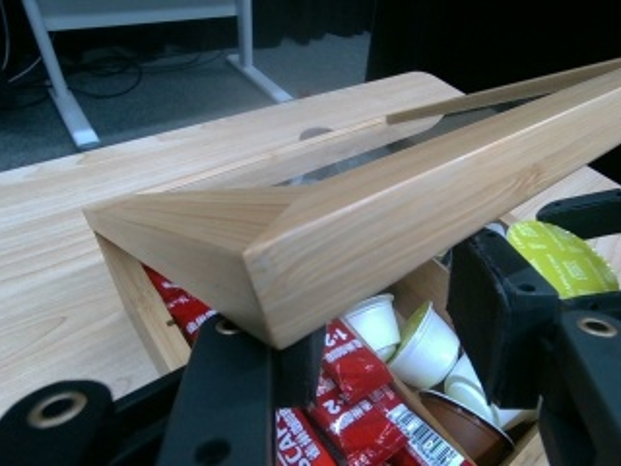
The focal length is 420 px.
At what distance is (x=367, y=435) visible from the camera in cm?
16.5

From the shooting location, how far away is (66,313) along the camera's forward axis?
11.19 inches

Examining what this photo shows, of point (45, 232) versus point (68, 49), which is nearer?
point (45, 232)

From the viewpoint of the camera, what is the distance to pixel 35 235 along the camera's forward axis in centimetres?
32.8

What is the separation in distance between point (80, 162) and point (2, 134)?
4.681ft

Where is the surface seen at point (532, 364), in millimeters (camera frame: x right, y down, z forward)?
(41, 24, 73)

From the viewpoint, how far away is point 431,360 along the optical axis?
0.737ft

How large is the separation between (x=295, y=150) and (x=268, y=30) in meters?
2.147

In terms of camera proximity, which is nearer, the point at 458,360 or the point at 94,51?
the point at 458,360

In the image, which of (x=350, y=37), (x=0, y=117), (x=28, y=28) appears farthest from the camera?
(x=350, y=37)

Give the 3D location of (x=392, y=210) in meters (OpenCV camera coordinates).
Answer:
(0.013, -0.004, 0.067)

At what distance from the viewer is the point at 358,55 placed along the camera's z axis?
2.256 m

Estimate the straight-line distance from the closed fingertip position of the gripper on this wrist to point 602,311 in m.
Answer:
0.102

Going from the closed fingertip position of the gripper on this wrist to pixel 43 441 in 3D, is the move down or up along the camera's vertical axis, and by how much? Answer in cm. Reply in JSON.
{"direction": "down", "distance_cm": 1.8}

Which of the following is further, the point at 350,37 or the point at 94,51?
the point at 350,37

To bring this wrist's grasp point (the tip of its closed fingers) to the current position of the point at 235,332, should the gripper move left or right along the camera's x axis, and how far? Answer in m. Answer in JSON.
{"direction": "left", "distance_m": 0.032}

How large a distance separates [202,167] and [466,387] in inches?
11.56

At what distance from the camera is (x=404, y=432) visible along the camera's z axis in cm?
17.2

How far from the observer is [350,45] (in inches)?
92.14

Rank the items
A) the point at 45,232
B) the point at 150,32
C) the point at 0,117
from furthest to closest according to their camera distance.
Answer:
the point at 150,32, the point at 0,117, the point at 45,232

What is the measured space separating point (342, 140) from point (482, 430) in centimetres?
19.9

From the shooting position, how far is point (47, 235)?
0.329m

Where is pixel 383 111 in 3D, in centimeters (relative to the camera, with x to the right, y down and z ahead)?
(8.9, -14.7, 50.5)

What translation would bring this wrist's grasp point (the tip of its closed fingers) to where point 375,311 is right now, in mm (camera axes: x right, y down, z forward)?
(17, 37, 124)

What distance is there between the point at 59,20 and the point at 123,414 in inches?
73.14

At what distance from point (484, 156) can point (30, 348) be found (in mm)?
288

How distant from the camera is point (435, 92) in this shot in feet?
1.824
